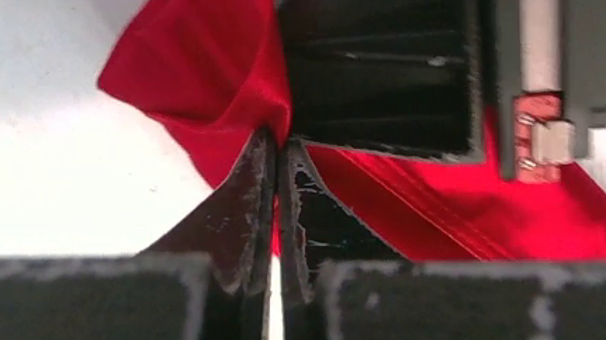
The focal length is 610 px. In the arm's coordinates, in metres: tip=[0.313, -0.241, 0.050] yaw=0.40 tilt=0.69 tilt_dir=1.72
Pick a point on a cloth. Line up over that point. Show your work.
Cloth: at (194, 66)
Going straight down, the gripper lands at: (256, 109)
Offset right in the picture: about -0.020 m
Offset up in the picture: about 0.020 m
Picture right, in the arm's axes = (cos(yaw), sin(yaw)) = (cos(0.40), sin(0.40)) = (0.921, 0.389)
Picture up, in the arm's axes = (-sin(yaw), cos(yaw)) = (-0.389, 0.921)
Move = offset right * picture right + offset up * picture up = -0.020 * (0.921, 0.389) + 0.020 * (-0.389, 0.921) = (-0.026, 0.011) m
Target = tip + move = (0.313, -0.241) + (-0.026, 0.011) = (0.287, -0.230) m
Length of the move = sqrt((-0.026)^2 + 0.011^2) = 0.028 m
Lined up already (within 0.02 m)? 0.028 >= 0.02, so no
